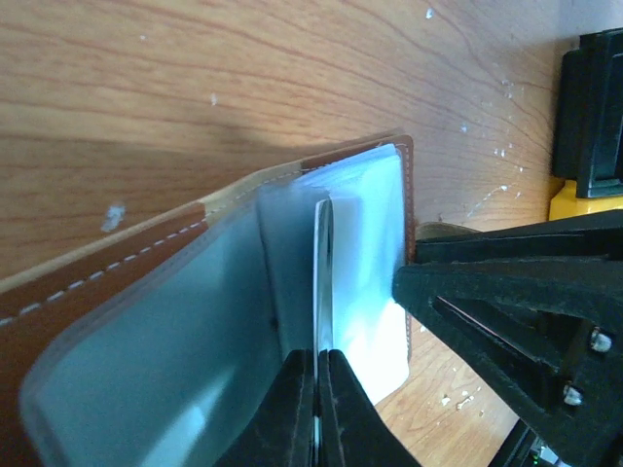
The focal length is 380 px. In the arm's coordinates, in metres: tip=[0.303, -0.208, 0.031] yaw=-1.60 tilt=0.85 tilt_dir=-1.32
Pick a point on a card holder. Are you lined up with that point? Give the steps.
Card holder: at (127, 325)
Going straight down, the gripper lands at: (270, 351)
Gap right in the image ≈ -0.037 m
Gap up in the image ≈ 0.021 m
Image right, in the arm's axes = (cos(yaw), sin(yaw)) = (cos(-1.60), sin(-1.60)) = (-0.029, -1.000)
Image up, in the arm's axes = (-sin(yaw), cos(yaw)) = (1.000, -0.029)
Move = gap right · image right + gap up · image up = -0.037 · (-0.029, -1.000) + 0.021 · (1.000, -0.029) = (0.022, 0.036) m
New position = tip + move = (0.303, -0.208) + (0.022, 0.036) = (0.325, -0.172) m
Length of the move = √(0.022² + 0.036²) = 0.042 m
Lined up (within 0.02 m)? 0.042 ≥ 0.02, so no
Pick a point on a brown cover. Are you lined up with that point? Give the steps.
Brown cover: at (46, 297)
Going straight down, the gripper lands at: (270, 351)
Gap right in the image ≈ -0.049 m
Gap up in the image ≈ 0.030 m
Image right, in the arm's axes = (cos(yaw), sin(yaw)) = (cos(-1.60), sin(-1.60)) = (-0.029, -1.000)
Image up, in the arm's axes = (-sin(yaw), cos(yaw)) = (1.000, -0.029)
Move = gap right · image right + gap up · image up = -0.049 · (-0.029, -1.000) + 0.030 · (1.000, -0.029) = (0.031, 0.048) m
New position = tip + move = (0.303, -0.208) + (0.031, 0.048) = (0.334, -0.160) m
Length of the move = √(0.031² + 0.048²) = 0.057 m
Lined up (within 0.02 m)? 0.057 ≥ 0.02, so no
